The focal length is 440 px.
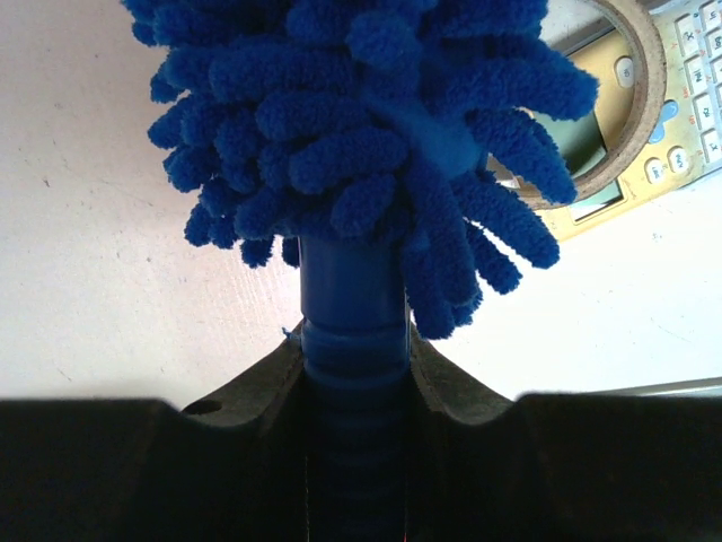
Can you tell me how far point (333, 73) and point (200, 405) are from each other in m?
0.06

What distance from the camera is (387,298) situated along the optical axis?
98 mm

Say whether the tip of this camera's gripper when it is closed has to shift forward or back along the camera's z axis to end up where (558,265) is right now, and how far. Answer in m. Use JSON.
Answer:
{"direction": "forward", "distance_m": 0.085}

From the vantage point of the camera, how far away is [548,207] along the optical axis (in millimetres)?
193

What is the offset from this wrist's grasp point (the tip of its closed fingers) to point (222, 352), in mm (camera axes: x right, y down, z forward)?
(-82, 32, 118)

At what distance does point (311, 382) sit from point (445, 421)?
1.83 inches

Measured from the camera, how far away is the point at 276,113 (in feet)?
0.26

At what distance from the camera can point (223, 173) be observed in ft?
0.30

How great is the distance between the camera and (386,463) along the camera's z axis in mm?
105

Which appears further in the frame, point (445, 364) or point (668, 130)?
point (668, 130)

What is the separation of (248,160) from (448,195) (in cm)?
4.0

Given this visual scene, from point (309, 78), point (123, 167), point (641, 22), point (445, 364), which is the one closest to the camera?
point (309, 78)

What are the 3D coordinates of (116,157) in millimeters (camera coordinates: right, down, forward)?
(-119, -55, 214)

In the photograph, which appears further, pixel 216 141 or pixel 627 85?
pixel 627 85

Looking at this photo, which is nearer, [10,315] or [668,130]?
[668,130]

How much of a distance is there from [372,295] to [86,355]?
0.25 m

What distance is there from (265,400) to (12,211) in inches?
8.96

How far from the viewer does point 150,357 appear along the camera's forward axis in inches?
10.63

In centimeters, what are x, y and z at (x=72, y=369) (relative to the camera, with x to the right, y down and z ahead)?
(-18.2, 6.2, 27.6)

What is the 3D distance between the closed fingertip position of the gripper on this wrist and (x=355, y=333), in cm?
5.1

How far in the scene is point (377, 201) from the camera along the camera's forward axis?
0.279 feet

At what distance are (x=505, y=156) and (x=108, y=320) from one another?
251 millimetres

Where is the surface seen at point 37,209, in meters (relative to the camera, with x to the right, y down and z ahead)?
(-0.168, -0.032, 0.227)

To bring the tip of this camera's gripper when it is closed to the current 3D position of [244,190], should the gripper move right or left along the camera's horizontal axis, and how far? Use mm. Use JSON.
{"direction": "left", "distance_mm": 22}

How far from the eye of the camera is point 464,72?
0.270ft

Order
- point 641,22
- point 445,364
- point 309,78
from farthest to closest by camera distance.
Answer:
point 641,22
point 445,364
point 309,78

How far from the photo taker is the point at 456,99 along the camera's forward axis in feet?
0.27
